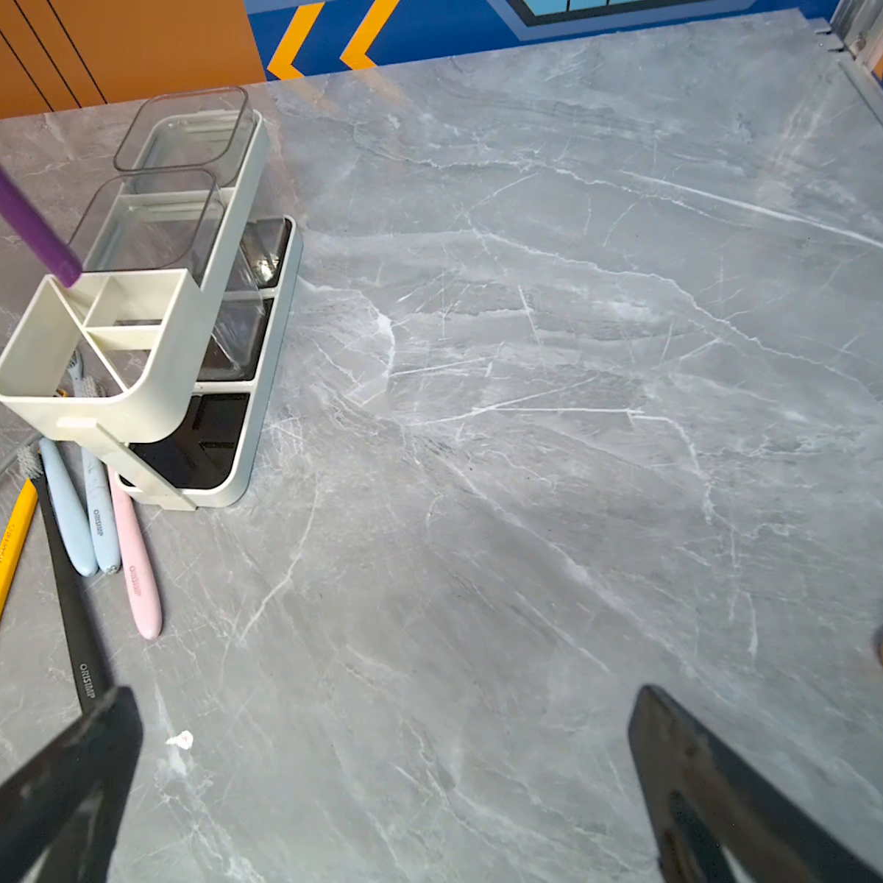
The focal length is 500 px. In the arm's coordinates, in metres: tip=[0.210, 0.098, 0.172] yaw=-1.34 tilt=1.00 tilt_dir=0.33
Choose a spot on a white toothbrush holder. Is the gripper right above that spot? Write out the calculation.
White toothbrush holder: pixel (160, 359)
Where the gripper would land: (441, 730)
Offset right in the picture: about -0.112 m
Offset up in the picture: about 0.134 m
Picture right, in the arm's axes = (cos(yaw), sin(yaw)) = (cos(-1.34), sin(-1.34)) = (0.229, -0.973)
Picture up, in the arm's axes = (-sin(yaw), cos(yaw)) = (0.973, 0.229)
Move = offset right * picture right + offset up * picture up = -0.112 * (0.229, -0.973) + 0.134 * (0.973, 0.229) = (0.105, 0.140) m
Target = tip + move = (0.210, 0.098) + (0.105, 0.140) = (0.315, 0.238) m
Length of the move = sqrt(0.105^2 + 0.140^2) = 0.175 m
Lined up (within 0.02 m)? 0.175 >= 0.02, so no
